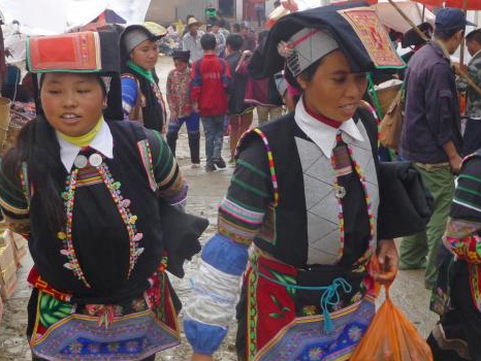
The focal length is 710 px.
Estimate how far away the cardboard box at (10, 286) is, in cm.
500.2
